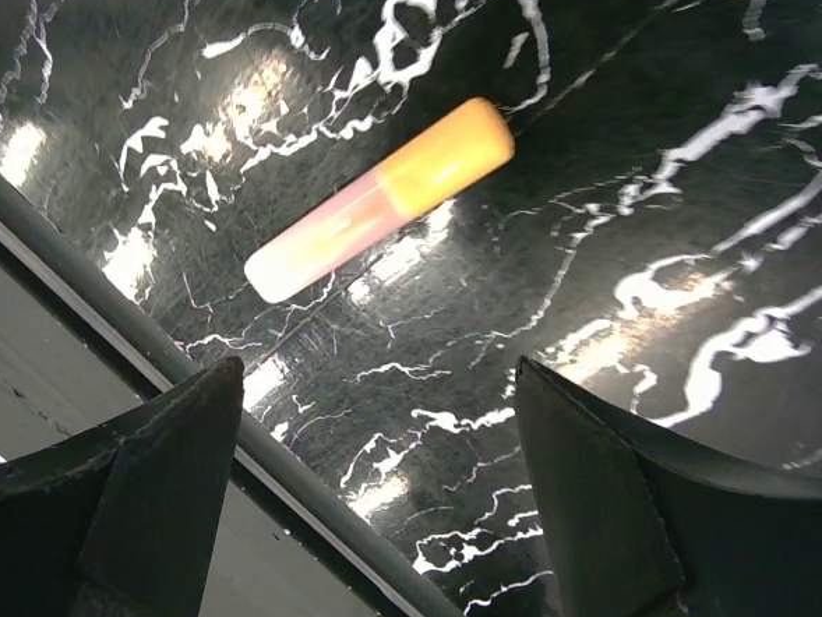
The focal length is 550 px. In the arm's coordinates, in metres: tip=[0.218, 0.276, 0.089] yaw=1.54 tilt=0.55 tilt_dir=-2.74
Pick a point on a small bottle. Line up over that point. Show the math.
Small bottle: pixel (469, 141)
Spot straight below the gripper: (426, 276)
Error right in the picture ≈ 0.017 m
Error up in the picture ≈ 0.055 m
Picture right, in the arm's axes = (cos(yaw), sin(yaw)) = (cos(1.54), sin(1.54)) = (0.031, 1.000)
Picture up, in the arm's axes = (-sin(yaw), cos(yaw)) = (-1.000, 0.031)
Move = error right × picture right + error up × picture up = 0.017 × (0.031, 1.000) + 0.055 × (-1.000, 0.031) = (-0.054, 0.019) m
Target = tip + move = (0.218, 0.276) + (-0.054, 0.019) = (0.164, 0.295) m
Length of the move = √((-0.054)² + 0.019²) = 0.057 m
Lined up before moving (within 0.02 m)? 0.057 ≥ 0.02, so no
